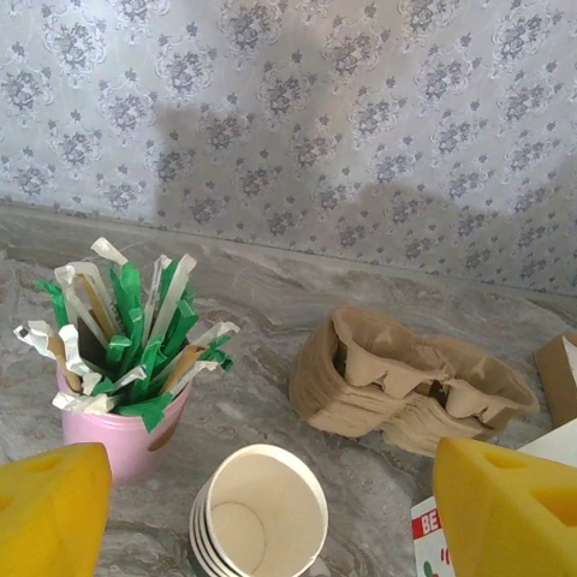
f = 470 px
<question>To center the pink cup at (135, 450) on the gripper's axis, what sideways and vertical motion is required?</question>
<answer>Left: 0.109 m; down: 0.214 m.</answer>
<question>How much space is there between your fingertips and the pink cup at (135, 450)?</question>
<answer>About 0.327 m.</answer>
